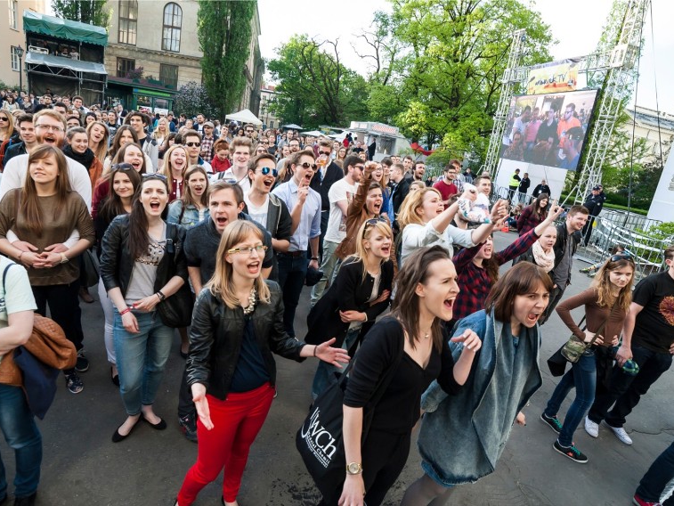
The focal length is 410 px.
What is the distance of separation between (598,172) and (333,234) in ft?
49.2

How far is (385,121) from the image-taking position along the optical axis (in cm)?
3296

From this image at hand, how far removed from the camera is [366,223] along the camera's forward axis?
10.9 feet

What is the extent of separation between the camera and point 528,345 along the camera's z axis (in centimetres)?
236

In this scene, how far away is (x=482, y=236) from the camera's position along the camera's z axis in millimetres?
3132

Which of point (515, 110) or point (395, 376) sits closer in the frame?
point (395, 376)

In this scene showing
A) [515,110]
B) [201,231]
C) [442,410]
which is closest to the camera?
[442,410]

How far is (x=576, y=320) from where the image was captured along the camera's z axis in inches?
302

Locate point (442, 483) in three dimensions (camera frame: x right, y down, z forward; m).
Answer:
(0.59, 1.29, 2.33)

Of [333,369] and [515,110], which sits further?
[515,110]

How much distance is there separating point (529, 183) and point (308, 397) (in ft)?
57.1

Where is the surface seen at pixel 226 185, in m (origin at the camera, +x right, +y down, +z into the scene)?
(-0.82, -0.50, 3.09)

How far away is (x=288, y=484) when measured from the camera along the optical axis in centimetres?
301

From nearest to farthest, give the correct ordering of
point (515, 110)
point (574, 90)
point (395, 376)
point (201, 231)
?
1. point (395, 376)
2. point (201, 231)
3. point (574, 90)
4. point (515, 110)

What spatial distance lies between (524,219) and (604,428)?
3345mm

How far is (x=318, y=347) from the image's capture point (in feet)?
7.77

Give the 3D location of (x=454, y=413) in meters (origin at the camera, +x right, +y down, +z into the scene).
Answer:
(0.67, 0.91, 2.35)

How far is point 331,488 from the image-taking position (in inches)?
78.2

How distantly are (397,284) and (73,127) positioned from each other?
4496 mm

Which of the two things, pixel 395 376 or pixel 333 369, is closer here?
pixel 395 376

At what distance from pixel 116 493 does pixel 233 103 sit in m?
36.8

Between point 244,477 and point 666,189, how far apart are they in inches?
758

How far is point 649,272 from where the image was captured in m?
11.1
